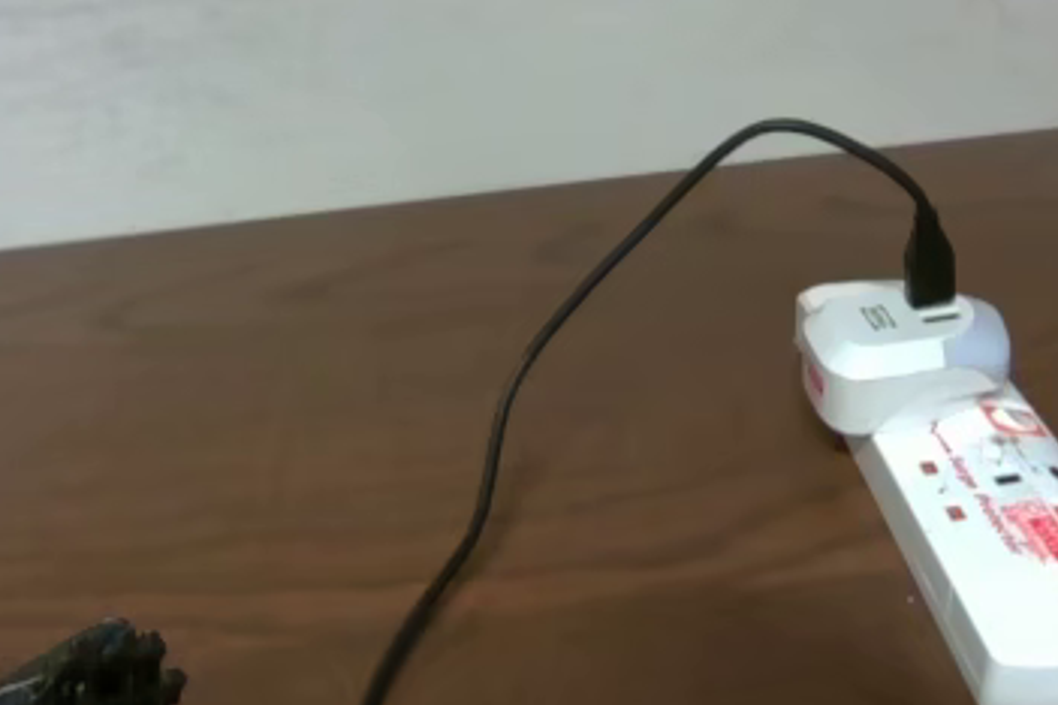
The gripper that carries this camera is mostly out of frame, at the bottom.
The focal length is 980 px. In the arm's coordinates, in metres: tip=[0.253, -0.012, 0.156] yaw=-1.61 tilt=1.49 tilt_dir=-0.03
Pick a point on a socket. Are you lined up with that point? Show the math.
Socket: pixel (1011, 525)
Spot straight below the gripper: below the picture
Offset right in the picture ≈ 0.112 m
Offset up in the picture ≈ 0.163 m
Picture right, in the arm's axes = (cos(yaw), sin(yaw)) = (cos(-1.61), sin(-1.61)) = (-0.039, -0.999)
Picture up, in the arm's axes = (-sin(yaw), cos(yaw)) = (0.999, -0.039)
Move = offset right × picture right + offset up × picture up = 0.112 × (-0.039, -0.999) + 0.163 × (0.999, -0.039) = (0.158, -0.118) m
Goal = tip + move = (0.253, -0.012) + (0.158, -0.118) = (0.411, -0.130) m
Length of the move = √(0.158² + (-0.118)²) = 0.197 m
Lined up (within 0.02 m)? 0.197 ≥ 0.02, so no
